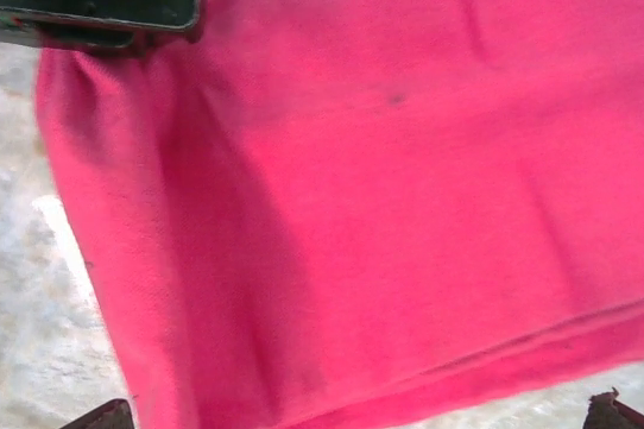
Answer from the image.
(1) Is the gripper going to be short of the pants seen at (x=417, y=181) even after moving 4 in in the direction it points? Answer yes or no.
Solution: yes
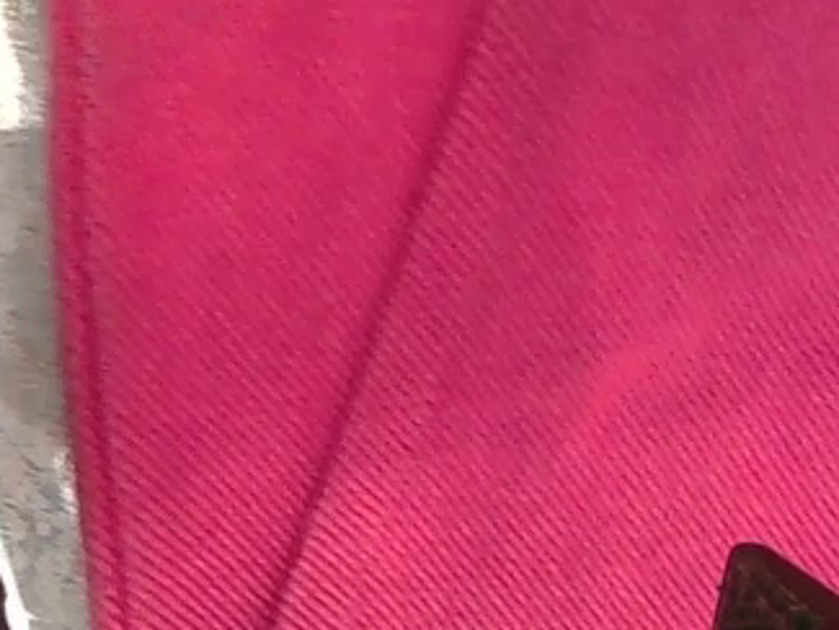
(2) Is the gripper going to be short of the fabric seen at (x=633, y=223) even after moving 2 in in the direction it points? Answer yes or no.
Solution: no
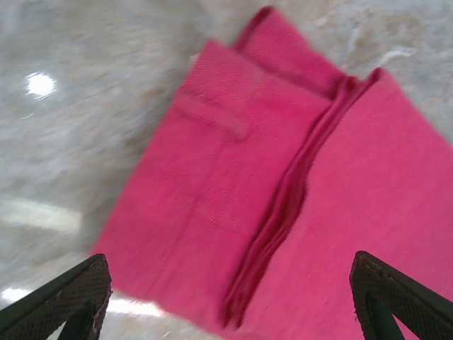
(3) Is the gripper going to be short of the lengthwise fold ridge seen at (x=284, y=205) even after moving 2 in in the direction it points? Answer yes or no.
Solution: yes
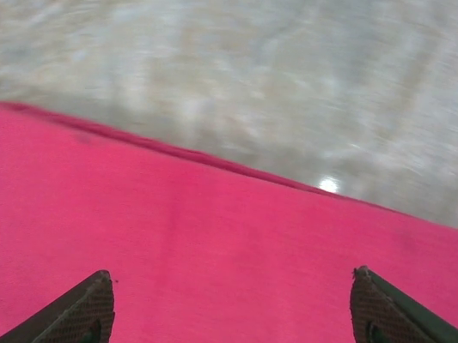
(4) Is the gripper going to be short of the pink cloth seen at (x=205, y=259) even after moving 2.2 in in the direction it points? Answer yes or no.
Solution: yes
